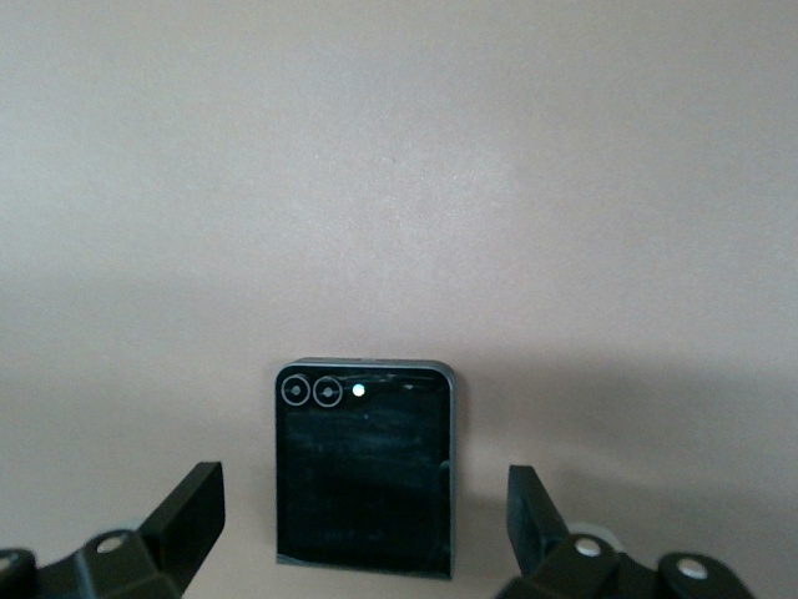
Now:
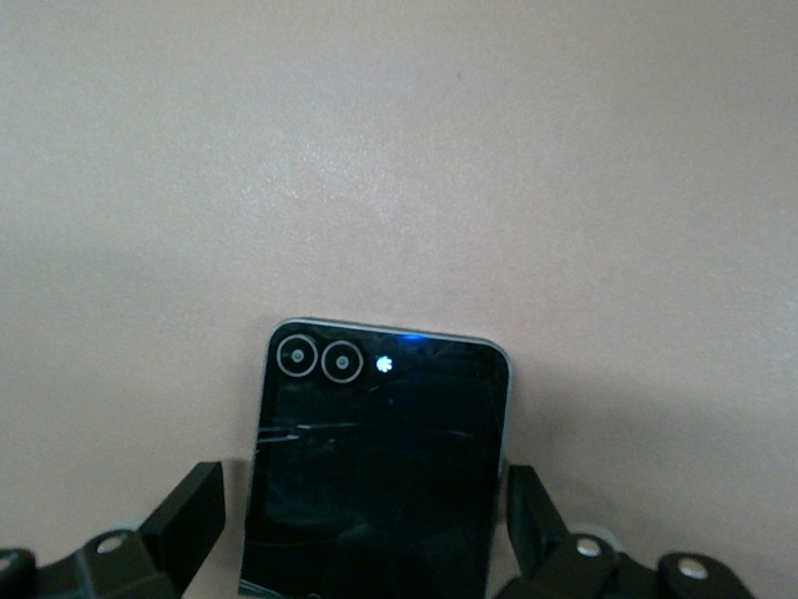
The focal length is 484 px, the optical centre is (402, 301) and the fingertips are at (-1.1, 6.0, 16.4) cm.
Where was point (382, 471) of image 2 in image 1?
[366, 469]
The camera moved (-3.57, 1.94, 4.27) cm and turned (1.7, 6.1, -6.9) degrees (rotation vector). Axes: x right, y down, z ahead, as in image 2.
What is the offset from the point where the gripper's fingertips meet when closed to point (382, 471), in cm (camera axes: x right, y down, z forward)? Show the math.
Match in image 1: (366, 469)
Lens distortion: small
Corrected for the turn = (366, 469) rotated by (-1.7, -6.1, 6.9) degrees = (292, 479)
Parallax in x = 292 - 382 = -90 px
Pixels from centre = 292 - 402 = -110 px
Depth = (focal length * move right - pixels from centre * move ahead) / parallax = (484 * (-3.57) - (-110) * 4.27) / (-90) = (-1727.88 - (-469.7)) / (-90) = -1258.18 / (-90) = 14.0 cm
Right of the camera = (x - centre x) * depth / focal length = (382 - 402) * 14.0 / 484 = -0.6 cm
Down from the camera = (y - centre y) * depth / focal length = (471 - 301) * 14.0 / 484 = 4.9 cm
From the fingertips = (right, down, depth) - fingertips = (-0.6, 4.9, 14.0) - (-1.1, 6.0, 16.4) = (0.5, -1.1, -2.4) cm
Between the fingers? maybe
